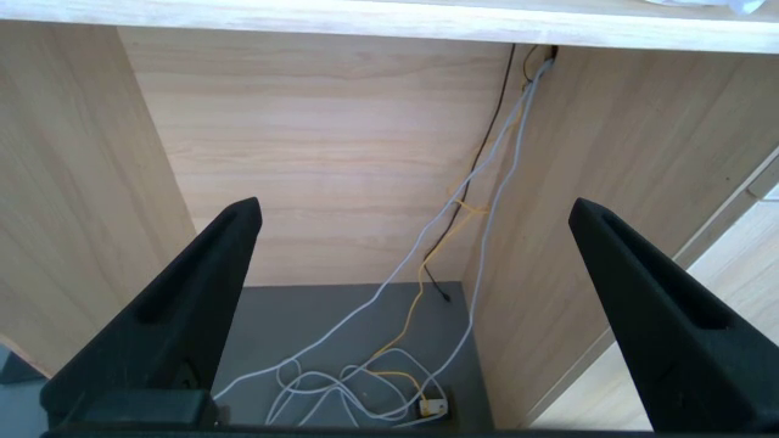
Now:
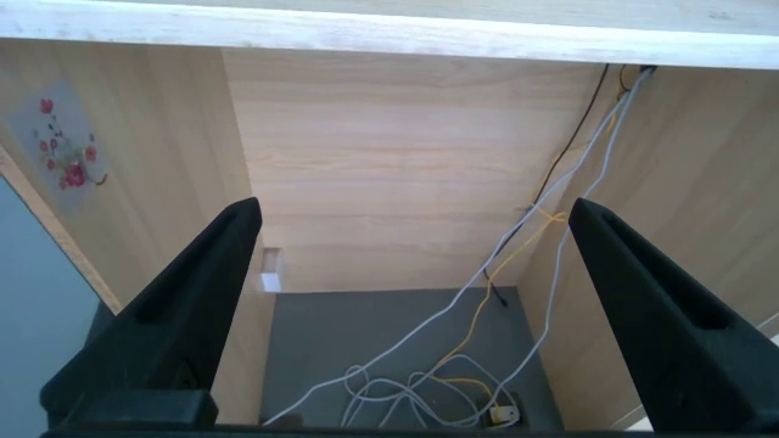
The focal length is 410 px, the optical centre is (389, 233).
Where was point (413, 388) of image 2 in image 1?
[344, 381]
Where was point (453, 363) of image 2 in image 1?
[387, 356]
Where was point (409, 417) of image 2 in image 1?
[338, 410]
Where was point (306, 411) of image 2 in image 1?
[231, 403]
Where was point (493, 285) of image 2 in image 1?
[434, 280]
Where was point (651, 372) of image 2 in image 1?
on the gripper
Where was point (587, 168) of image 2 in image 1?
[508, 161]
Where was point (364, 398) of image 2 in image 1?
[294, 390]
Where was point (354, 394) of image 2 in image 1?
[284, 387]
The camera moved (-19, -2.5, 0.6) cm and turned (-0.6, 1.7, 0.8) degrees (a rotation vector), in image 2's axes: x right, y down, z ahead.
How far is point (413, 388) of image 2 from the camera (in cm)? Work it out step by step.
In image 1: (344, 381)
Lens distortion: small
With the camera's turn undone = (344, 381) rotated by (0.6, -1.7, -0.8) degrees = (334, 377)
Parallax in x = 334 - 413 = -79 px
Pixels from centre = 334 - 389 = -55 px
Depth = (focal length * move right - pixels from centre * move ahead) / parallax = (410 * (-19) - (-55) * 0.6) / (-79) = (-7790 - (-33)) / (-79) = -7757 / (-79) = 98.2 cm
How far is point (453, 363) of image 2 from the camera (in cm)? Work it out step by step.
In image 1: (387, 356)
Lens distortion: small
With the camera's turn undone = (387, 356) rotated by (0.6, -1.7, -0.8) degrees = (377, 351)
Parallax in x = 377 - 453 = -76 px
Pixels from centre = 377 - 389 = -12 px
Depth = (focal length * move right - pixels from centre * move ahead) / parallax = (410 * (-19) - (-12) * 0.6) / (-76) = (-7790 - (-7.2)) / (-76) = -7782.8 / (-76) = 102.4 cm
